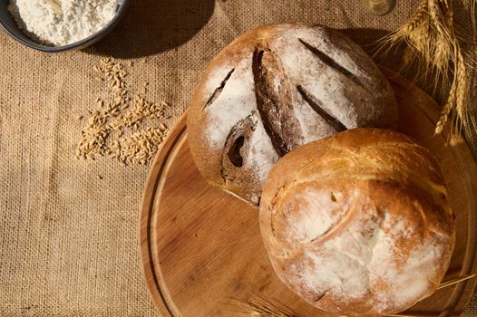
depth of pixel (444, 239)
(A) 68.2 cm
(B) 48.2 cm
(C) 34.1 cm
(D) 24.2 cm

A

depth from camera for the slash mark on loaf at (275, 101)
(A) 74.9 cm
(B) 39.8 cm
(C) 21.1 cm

A

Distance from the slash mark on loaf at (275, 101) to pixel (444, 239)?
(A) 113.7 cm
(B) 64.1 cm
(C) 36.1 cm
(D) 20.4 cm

D

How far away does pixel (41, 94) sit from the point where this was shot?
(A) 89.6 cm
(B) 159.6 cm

A

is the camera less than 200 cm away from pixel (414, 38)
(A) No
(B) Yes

B

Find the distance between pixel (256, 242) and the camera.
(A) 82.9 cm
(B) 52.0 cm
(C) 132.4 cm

A

